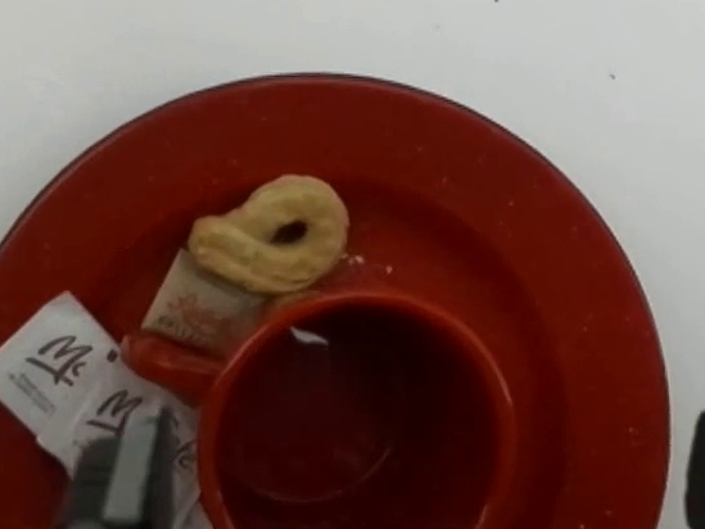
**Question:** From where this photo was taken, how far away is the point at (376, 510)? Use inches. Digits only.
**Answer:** 13.0

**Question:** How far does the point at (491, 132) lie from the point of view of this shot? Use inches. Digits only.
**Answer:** 13.0

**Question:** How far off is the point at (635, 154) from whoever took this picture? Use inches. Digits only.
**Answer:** 14.4

